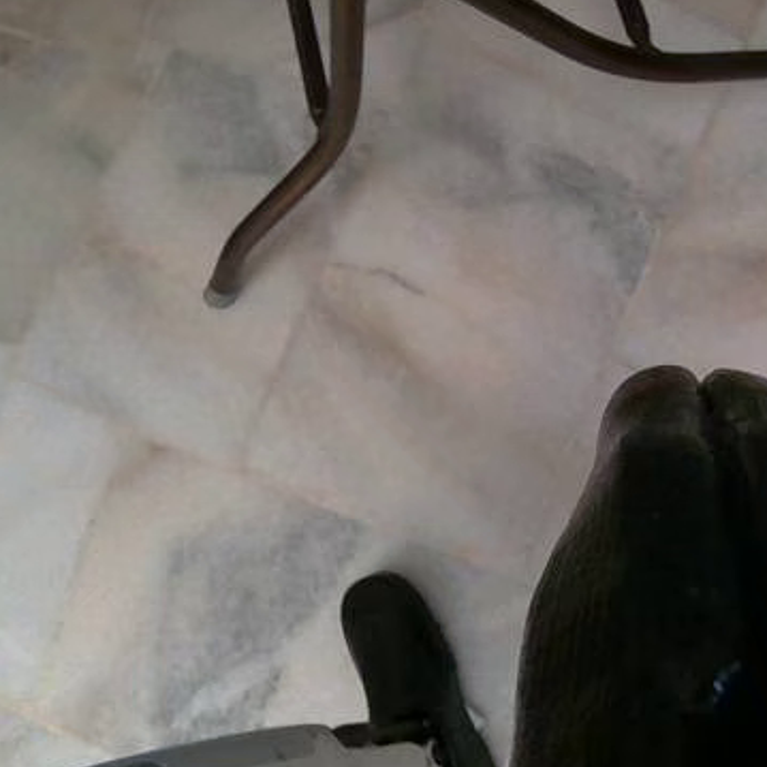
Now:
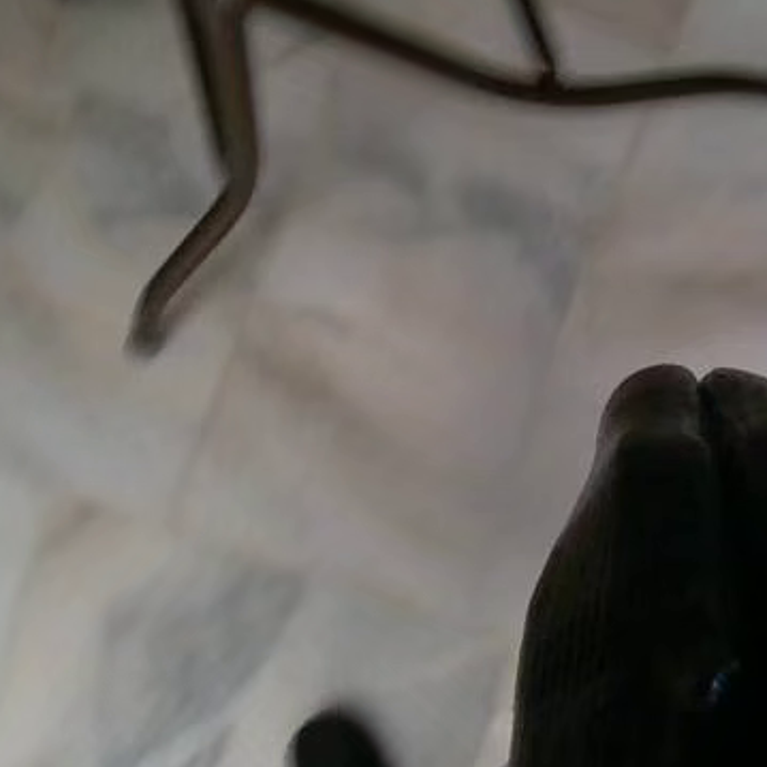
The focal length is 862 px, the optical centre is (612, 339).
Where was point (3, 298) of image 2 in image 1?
[87, 243]
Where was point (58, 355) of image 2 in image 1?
[137, 301]
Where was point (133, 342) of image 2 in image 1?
[210, 292]
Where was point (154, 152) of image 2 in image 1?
[240, 111]
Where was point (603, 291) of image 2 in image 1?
[672, 264]
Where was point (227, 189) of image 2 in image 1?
[320, 138]
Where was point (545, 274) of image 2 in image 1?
[616, 245]
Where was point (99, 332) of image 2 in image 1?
[177, 280]
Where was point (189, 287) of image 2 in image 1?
[266, 241]
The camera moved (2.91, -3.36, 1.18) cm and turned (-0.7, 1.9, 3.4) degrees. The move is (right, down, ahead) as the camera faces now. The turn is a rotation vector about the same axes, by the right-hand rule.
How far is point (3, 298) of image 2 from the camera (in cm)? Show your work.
Match in image 1: (87, 243)
Lens distortion: small
Without the rotation = (87, 243) rotated by (0.7, -1.9, -3.4) degrees = (41, 263)
Disparity in x = 41 - 3 = 38 px
Pixels from centre = 41 - 612 = -571 px
Depth = (focal length · move right - pixels from centre · move ahead) / disparity = (862 · 2.91 - (-571) · 1.18) / 38 = (2508.42 - (-673.78)) / 38 = 3182.2 / 38 = 83.7 cm
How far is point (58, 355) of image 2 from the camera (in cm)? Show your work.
Match in image 1: (137, 301)
Lens distortion: small
Without the rotation = (137, 301) rotated by (0.7, -1.9, -3.4) degrees = (97, 319)
Disparity in x = 97 - 58 = 39 px
Pixels from centre = 97 - 612 = -515 px
Depth = (focal length · move right - pixels from centre · move ahead) / disparity = (862 · 2.91 - (-515) · 1.18) / 39 = (2508.42 - (-607.7)) / 39 = 3116.12 / 39 = 79.9 cm
